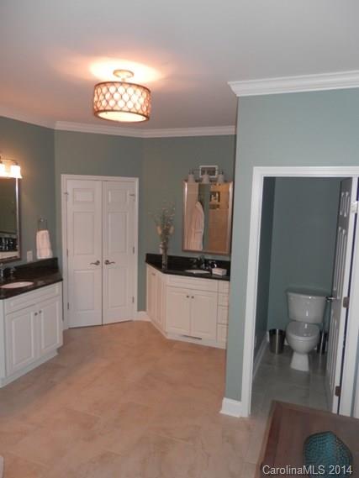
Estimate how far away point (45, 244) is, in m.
4.213
